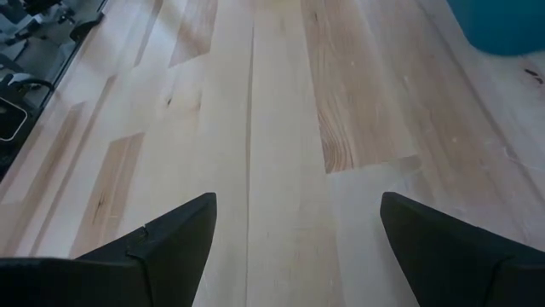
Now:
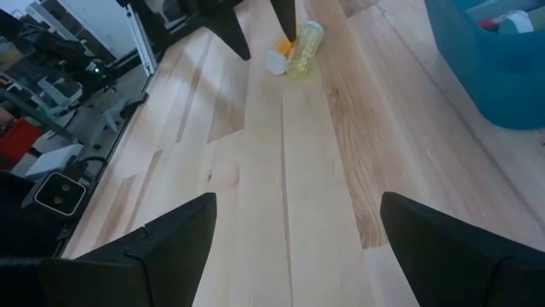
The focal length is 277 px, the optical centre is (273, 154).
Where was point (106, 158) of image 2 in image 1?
[53, 83]
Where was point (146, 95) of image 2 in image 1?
[102, 15]
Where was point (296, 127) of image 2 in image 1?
[268, 51]
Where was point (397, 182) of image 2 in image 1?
[370, 108]
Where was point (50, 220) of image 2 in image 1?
out of view
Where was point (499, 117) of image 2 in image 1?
[486, 40]
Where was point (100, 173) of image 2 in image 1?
[45, 99]
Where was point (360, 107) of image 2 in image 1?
[339, 31]
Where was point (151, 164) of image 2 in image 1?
[104, 89]
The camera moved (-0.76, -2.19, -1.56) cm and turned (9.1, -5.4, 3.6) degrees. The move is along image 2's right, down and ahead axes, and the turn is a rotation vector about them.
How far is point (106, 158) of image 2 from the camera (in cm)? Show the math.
Match in image 1: (53, 83)
Lens distortion: small
With the camera's turn undone = (53, 83) rotated by (-9.1, 5.4, -3.6) degrees = (95, 143)
Shift in y = 143 - 158 = -15 px
Pixels from centre = 143 - 154 = -11 px
Depth = (focal length * move down - pixels from centre * move ahead) / shift = (277 * (-2.19) - (-11) * (-1.56)) / (-15) = (-606.63 - 17.16) / (-15) = -623.79 / (-15) = 41.6 cm
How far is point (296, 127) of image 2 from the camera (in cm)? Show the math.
Match in image 1: (268, 51)
Lens distortion: small
With the camera's turn undone = (268, 51) rotated by (-9.1, 5.4, -3.6) degrees = (289, 98)
Shift in y = 98 - 127 = -29 px
Pixels from centre = 98 - 154 = -56 px
Depth = (focal length * move down - pixels from centre * move ahead) / shift = (277 * (-2.19) - (-56) * (-1.56)) / (-29) = (-606.63 - 87.36) / (-29) = -693.99 / (-29) = 23.9 cm
